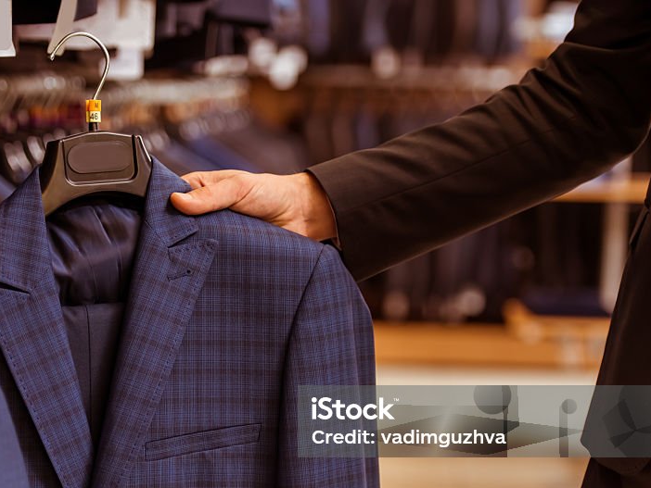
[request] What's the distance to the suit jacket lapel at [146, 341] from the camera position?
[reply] 1.37 metres
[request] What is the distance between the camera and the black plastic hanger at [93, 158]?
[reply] 1.41 metres
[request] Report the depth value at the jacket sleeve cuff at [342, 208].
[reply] 1.49 metres
